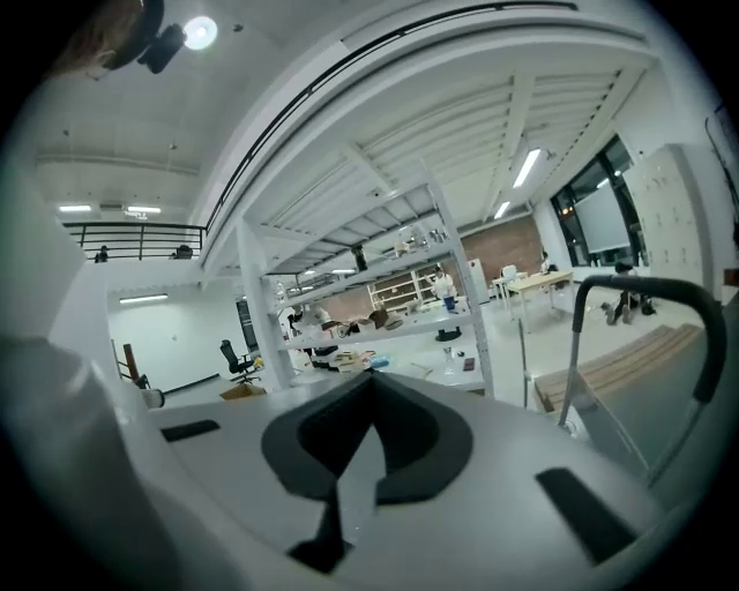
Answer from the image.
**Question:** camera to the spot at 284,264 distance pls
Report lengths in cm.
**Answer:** 189.6 centimetres, roughly.

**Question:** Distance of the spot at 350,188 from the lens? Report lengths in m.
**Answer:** It's 2.556 metres away.

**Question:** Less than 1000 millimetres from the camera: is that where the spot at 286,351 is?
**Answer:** Nope.

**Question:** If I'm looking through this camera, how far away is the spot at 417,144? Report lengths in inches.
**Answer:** The depth is 73.4 inches.

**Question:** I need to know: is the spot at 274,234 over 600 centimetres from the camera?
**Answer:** Nope.

